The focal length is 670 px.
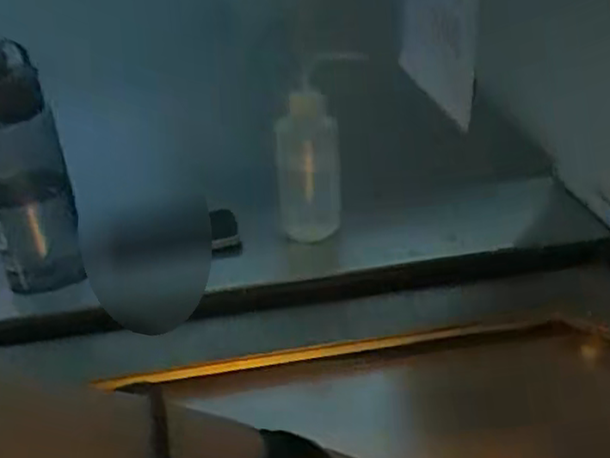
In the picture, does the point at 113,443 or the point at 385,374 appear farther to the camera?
the point at 385,374

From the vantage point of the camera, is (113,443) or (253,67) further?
(253,67)

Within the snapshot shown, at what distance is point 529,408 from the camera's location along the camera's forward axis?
70.3 centimetres

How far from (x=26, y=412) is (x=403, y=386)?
0.491m

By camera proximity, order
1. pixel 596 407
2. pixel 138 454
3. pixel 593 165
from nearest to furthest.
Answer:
pixel 138 454, pixel 596 407, pixel 593 165

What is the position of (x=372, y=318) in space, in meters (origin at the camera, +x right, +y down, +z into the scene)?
(0.072, 0.095, 0.711)

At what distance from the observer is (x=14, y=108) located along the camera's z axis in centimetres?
65.3

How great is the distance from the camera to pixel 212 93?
76.3 cm

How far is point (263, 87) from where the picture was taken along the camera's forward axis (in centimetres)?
71.4

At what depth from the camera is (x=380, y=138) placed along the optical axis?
34.27 inches

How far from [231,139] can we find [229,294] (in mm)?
199

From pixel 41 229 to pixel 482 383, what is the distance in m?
0.490

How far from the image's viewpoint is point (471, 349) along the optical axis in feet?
2.308

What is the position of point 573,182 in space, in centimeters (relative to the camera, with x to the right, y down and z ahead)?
(36.2, -6.2, 89.5)

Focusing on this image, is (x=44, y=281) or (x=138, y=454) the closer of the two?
(x=138, y=454)

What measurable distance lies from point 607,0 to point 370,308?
36.7 cm

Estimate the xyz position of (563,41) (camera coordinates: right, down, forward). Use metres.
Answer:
(0.245, -0.177, 0.631)

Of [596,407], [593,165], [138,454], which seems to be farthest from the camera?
[593,165]

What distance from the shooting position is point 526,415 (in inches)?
27.77

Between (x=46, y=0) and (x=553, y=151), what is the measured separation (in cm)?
64.4

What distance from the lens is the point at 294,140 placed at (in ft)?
2.433

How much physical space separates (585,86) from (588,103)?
39mm

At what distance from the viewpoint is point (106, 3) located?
0.744 meters
